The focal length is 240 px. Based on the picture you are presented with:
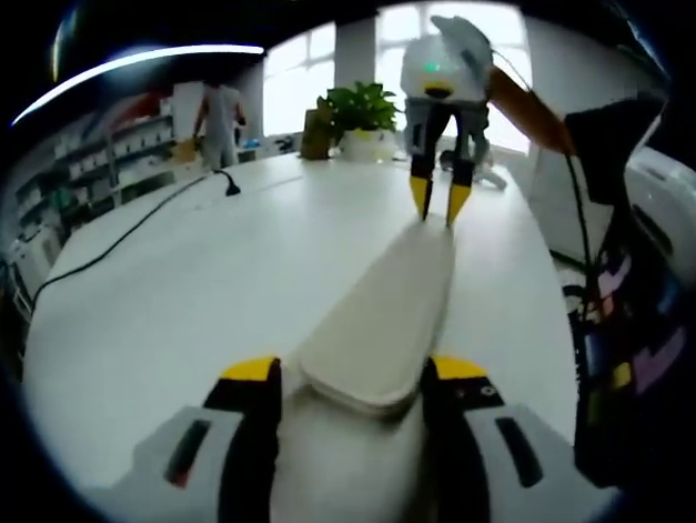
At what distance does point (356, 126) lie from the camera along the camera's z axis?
0.878 meters

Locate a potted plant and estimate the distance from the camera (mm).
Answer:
(353, 110), 827 mm

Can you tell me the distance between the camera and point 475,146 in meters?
0.179

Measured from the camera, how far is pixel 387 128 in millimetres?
903

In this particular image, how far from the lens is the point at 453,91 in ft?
0.435

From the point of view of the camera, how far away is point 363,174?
618mm

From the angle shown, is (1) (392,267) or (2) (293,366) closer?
(2) (293,366)

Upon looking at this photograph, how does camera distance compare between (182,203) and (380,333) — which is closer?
(380,333)

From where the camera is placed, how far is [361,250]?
0.794 feet

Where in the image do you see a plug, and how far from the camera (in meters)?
(233, 190), 0.452 meters

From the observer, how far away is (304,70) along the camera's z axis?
2634 mm

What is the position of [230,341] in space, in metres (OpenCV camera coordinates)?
(-0.079, 0.054, 0.135)

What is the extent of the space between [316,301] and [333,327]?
0.061m

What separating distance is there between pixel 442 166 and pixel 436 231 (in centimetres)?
64.0

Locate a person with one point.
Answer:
(220,121)

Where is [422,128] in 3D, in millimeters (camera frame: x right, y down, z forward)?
(74, -133, 196)

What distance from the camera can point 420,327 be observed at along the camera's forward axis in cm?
11.4

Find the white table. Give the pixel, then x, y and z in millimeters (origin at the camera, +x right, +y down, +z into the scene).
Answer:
[181, 304], at (-144, 38, 161)

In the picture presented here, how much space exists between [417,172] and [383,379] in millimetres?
200

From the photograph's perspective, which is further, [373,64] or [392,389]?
[373,64]

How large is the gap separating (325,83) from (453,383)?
3.602m
